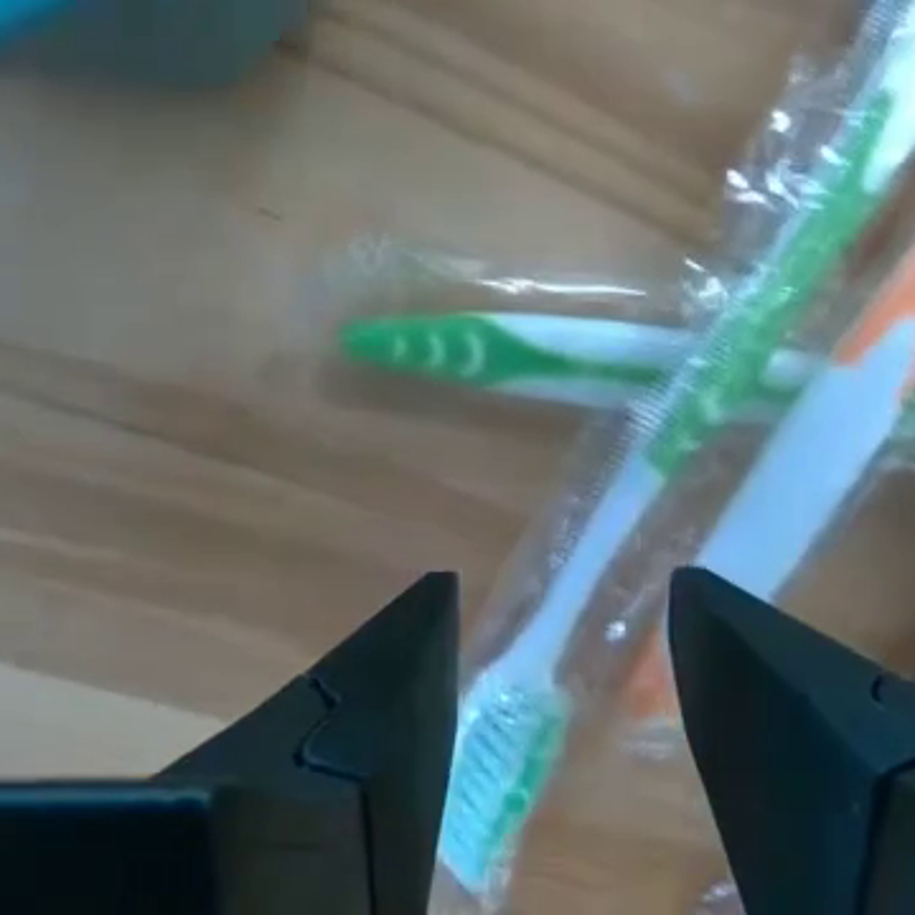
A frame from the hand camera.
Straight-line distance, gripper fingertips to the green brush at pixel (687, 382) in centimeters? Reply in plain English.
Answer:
Estimated at 4.5 centimeters.
